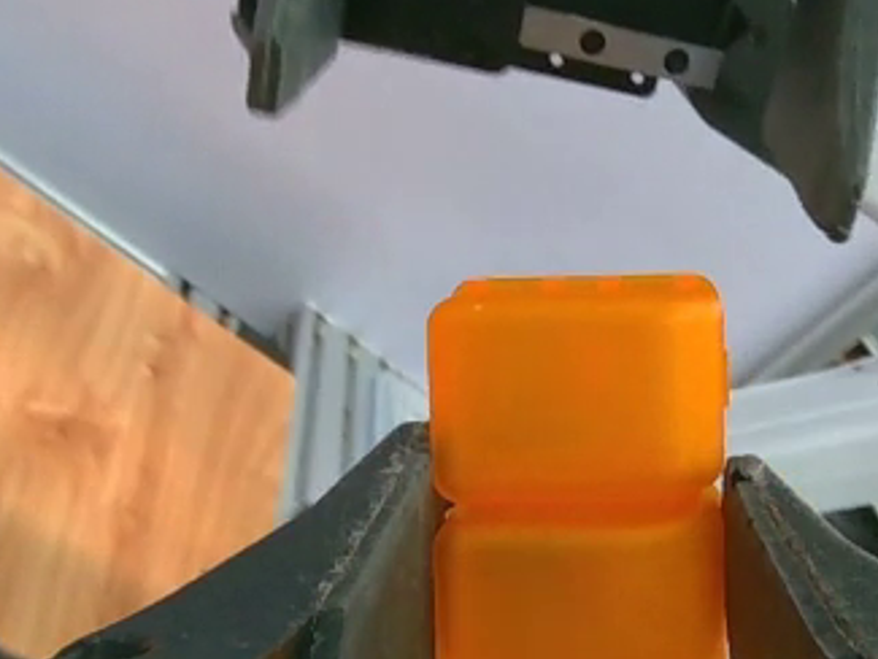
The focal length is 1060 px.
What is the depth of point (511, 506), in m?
0.130
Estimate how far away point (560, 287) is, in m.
0.133
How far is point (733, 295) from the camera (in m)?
0.802
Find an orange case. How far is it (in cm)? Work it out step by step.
Pixel: (579, 390)
Endpoints: (447, 496), (717, 496)
Size in pixels = 717 - 447 = 270 px
Real size ≈ 3.3 cm
Depth = focal length * real size / size in pixels = 1060 * 3.3 / 270 = 13.0 cm
